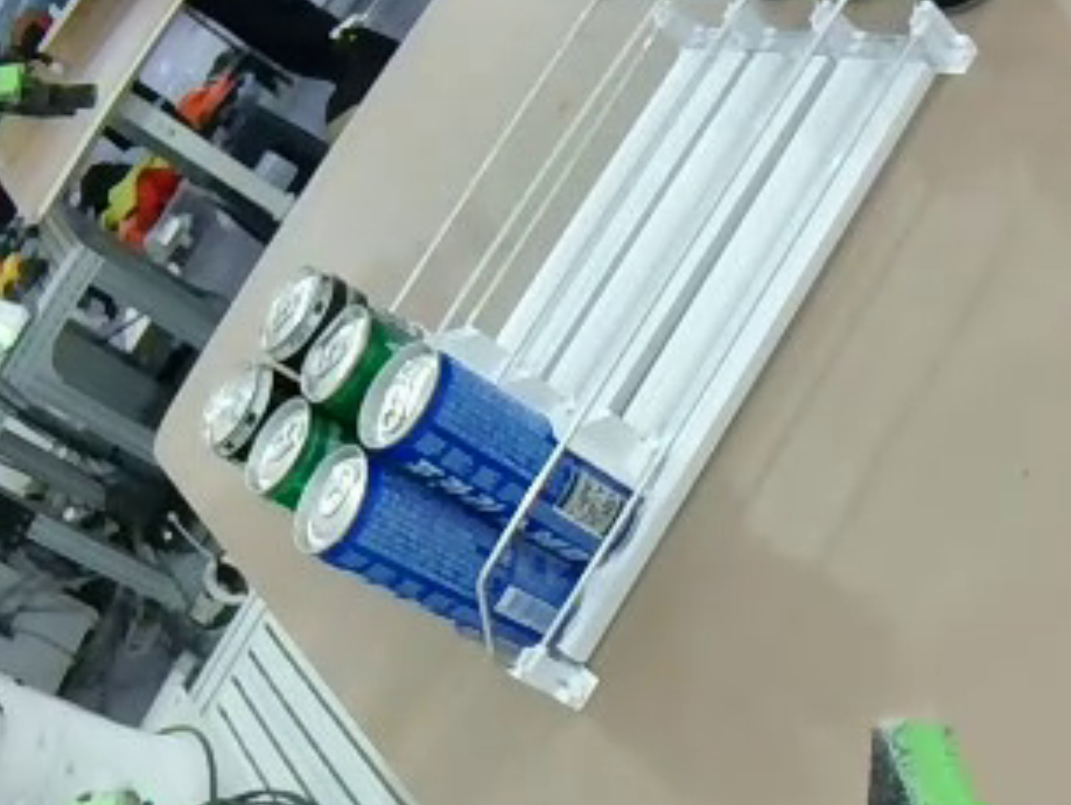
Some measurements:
Input: checking depth order, the rack or the blue can at [442, 425] nearer the camera? Reply in plain English.
Output: Comparing the rack with the blue can at [442, 425], the nearer to the camera is the blue can.
Input: Please estimate the real-world length of the blue can at [442, 425], taking its longest visible dimension. Reply in plain English.
Output: The actual length of the blue can at [442, 425] is close to 13.1 cm.
Input: How wide is the blue can at [442, 425], so I know how far to open the claw? Reply in plain English.
Output: Width-wise, the blue can at [442, 425] comes in at 5.1 cm.
